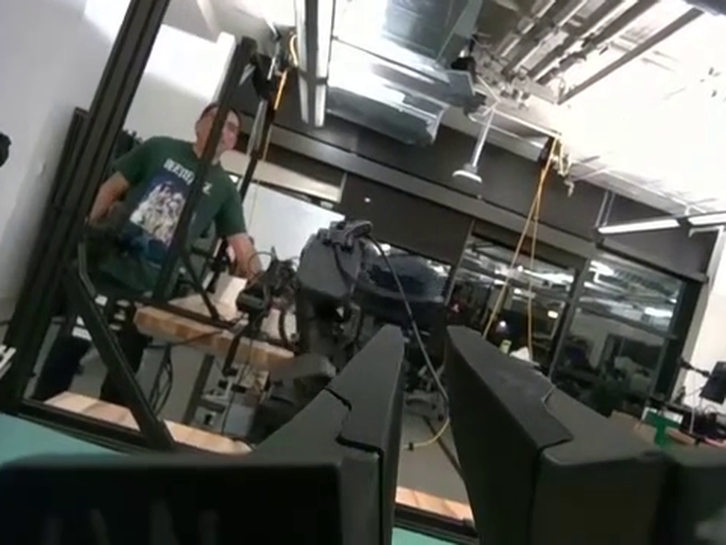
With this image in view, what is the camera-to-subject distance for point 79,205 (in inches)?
25.38

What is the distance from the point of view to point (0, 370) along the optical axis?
2.039 ft

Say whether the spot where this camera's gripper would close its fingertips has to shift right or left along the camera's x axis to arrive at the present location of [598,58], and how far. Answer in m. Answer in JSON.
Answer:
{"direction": "right", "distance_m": 1.418}

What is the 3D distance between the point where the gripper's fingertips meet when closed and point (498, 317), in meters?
4.429

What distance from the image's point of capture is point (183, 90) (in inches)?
148.42

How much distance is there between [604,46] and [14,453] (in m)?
3.072

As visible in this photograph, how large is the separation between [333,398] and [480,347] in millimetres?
32

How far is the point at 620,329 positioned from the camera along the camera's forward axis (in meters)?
4.491

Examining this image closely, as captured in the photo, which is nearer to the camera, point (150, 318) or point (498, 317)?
point (150, 318)

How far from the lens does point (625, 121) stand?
337.0cm

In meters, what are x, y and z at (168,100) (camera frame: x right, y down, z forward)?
(-1.474, -1.308, 3.767)

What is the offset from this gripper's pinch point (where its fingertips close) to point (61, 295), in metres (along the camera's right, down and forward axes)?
(-0.410, 0.013, 0.547)

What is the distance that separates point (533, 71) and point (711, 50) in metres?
0.968

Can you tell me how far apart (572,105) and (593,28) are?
905 millimetres

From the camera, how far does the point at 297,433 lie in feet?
0.209

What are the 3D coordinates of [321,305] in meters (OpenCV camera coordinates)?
(-0.041, 0.033, 0.503)

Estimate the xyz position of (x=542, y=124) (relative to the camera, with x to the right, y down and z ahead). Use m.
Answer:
(1.437, -1.180, 3.815)

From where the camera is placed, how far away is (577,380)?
4448 mm

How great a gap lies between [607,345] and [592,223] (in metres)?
1.162

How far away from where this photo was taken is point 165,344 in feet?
5.275

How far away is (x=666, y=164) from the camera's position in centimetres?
363.8

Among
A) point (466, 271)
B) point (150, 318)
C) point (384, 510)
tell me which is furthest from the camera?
point (466, 271)

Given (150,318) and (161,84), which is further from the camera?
(161,84)

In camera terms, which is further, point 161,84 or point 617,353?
point 617,353

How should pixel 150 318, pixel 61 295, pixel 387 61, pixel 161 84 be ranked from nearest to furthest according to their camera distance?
pixel 61 295 → pixel 150 318 → pixel 387 61 → pixel 161 84

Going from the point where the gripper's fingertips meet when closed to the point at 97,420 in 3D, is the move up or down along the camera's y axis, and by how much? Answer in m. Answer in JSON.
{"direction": "down", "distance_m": 0.191}

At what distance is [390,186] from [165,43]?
2054 mm
